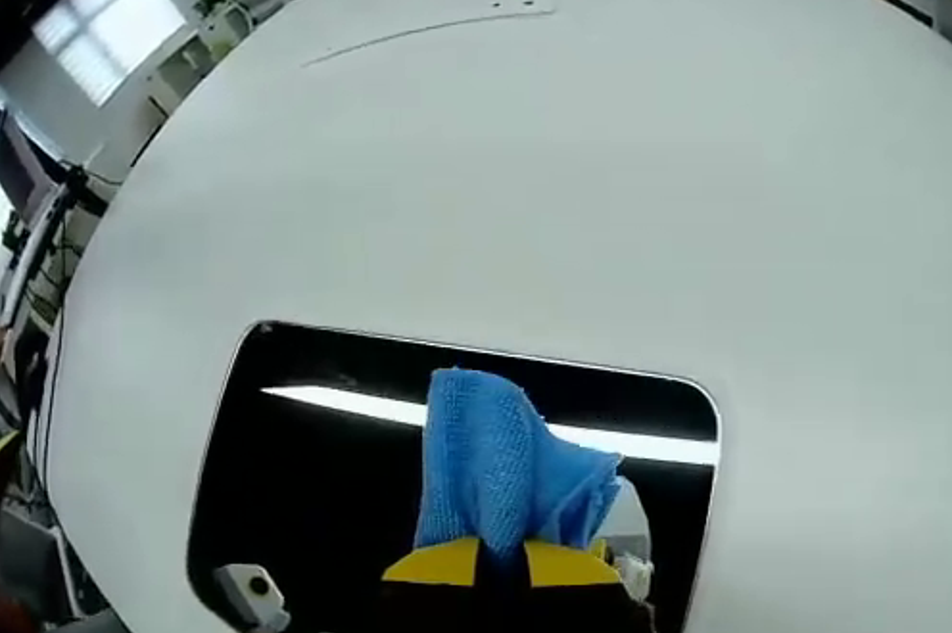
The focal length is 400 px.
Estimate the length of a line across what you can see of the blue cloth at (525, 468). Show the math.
Actual size ~ 5.7 cm
Endpoints: (425, 458), (614, 478)
Apparent size = sqrt((614 - 425)**2 + (478 - 458)**2) = 190 px
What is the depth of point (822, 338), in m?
0.127
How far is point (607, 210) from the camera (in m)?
0.174
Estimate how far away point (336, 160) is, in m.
0.242
